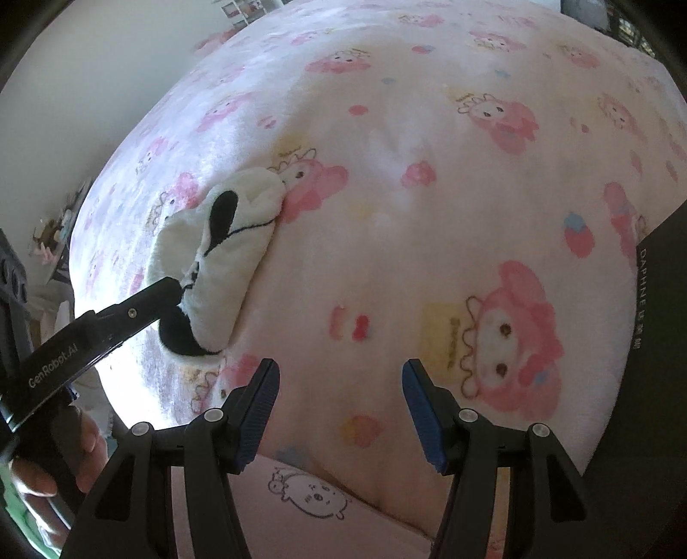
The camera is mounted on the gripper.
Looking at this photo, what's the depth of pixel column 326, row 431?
approximately 14.0 cm

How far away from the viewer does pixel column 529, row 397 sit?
approximately 11.1 cm

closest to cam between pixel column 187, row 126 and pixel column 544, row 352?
pixel column 544, row 352

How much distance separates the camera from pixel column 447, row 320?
approximately 13.7 cm

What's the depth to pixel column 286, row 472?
approximately 12.0 cm

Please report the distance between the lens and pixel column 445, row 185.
approximately 15.8 cm

